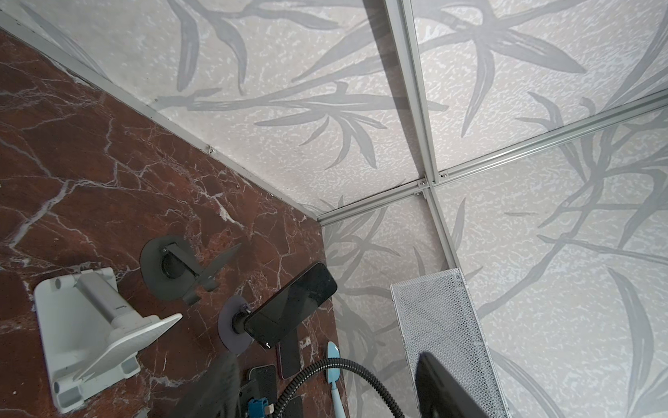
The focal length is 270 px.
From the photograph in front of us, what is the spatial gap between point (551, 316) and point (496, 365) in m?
0.171

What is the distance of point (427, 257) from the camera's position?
79.7 cm

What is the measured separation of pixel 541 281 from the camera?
67.6 centimetres

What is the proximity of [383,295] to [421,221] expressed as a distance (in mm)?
240

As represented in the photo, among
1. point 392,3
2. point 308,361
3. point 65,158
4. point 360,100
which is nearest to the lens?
point 65,158

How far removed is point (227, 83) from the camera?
43.5 centimetres

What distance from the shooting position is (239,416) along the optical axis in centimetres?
23.8

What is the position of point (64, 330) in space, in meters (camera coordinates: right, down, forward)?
(-0.249, 0.105, 0.240)

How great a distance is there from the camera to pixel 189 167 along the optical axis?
449 millimetres

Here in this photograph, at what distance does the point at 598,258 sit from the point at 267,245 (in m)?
0.771

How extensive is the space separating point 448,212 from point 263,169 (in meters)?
0.545

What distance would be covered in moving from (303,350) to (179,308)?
33.1 centimetres

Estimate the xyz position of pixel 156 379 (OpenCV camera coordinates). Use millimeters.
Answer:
(-207, 186, 306)

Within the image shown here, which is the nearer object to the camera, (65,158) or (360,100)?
(65,158)

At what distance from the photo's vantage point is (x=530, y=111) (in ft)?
2.126

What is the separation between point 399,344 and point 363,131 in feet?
1.836

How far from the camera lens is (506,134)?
2.350 feet

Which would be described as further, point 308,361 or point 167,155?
point 308,361

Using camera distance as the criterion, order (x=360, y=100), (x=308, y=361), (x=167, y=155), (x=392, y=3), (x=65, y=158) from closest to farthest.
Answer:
(x=65, y=158)
(x=392, y=3)
(x=167, y=155)
(x=360, y=100)
(x=308, y=361)

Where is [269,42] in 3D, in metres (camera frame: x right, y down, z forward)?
(-0.094, -0.225, 0.392)

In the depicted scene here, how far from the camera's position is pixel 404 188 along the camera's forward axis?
0.854 metres

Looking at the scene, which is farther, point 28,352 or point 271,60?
point 271,60

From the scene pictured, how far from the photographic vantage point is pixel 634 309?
23.54 inches
